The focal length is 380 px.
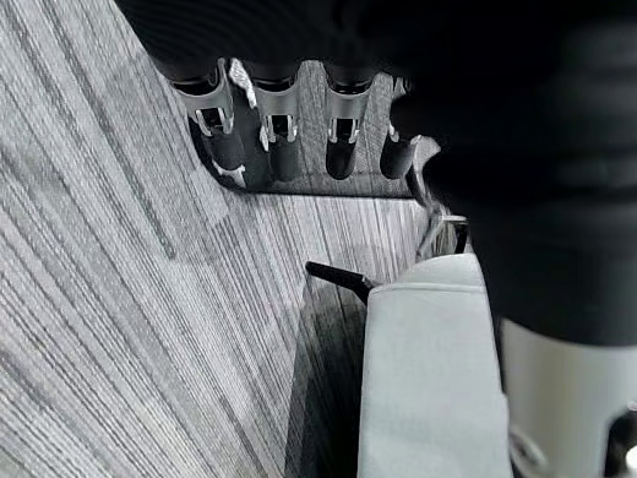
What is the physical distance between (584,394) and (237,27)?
0.09 metres

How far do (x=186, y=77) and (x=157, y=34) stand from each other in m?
0.03

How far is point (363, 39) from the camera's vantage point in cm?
6.6

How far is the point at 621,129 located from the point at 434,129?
2.3 cm

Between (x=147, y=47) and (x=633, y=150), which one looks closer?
(x=633, y=150)

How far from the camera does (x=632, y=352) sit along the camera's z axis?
5.8cm

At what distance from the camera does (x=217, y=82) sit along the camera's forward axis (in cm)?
13.1

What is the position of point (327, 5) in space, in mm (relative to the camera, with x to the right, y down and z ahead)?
(1, -38, 64)

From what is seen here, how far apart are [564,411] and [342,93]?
131 millimetres

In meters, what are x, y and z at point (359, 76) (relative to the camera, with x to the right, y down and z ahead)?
(0.015, -0.059, 0.145)

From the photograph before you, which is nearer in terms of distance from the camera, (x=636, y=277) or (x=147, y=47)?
(x=636, y=277)

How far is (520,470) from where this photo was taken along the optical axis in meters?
0.07

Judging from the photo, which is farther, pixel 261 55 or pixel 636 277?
pixel 261 55

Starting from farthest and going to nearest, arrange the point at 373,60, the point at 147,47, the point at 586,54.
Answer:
the point at 147,47
the point at 373,60
the point at 586,54

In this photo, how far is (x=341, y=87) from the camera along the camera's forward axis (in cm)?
15.3

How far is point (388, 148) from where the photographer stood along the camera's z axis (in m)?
0.19

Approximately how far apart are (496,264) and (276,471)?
785mm

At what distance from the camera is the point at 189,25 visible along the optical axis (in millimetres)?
80

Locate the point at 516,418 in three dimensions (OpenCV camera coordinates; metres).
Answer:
(0.038, 0.034, 0.074)

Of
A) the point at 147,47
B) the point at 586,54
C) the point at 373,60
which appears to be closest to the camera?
the point at 586,54

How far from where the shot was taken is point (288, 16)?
0.07m

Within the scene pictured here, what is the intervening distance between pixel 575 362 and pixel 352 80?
119mm

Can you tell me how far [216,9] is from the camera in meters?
0.07
